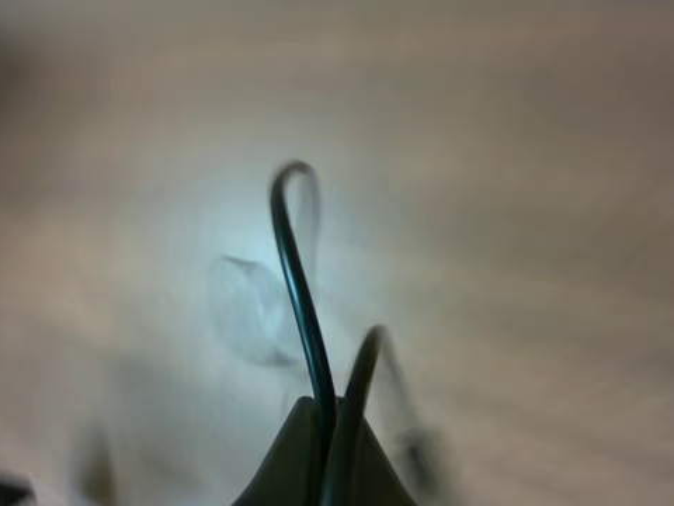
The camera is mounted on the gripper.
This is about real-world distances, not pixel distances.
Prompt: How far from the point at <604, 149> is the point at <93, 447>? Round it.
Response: About 48cm apart.

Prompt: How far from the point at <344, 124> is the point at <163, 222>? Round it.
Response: About 21cm apart.

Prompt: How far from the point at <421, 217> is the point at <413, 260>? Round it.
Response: About 4cm apart.

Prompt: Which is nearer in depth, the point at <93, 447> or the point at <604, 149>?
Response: Looks like the point at <604, 149>.

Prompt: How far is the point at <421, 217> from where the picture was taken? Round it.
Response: About 35cm from the camera.

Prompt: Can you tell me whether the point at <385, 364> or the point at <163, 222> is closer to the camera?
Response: The point at <385, 364>, I think.

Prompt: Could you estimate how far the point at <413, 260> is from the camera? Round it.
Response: It's 34cm away.

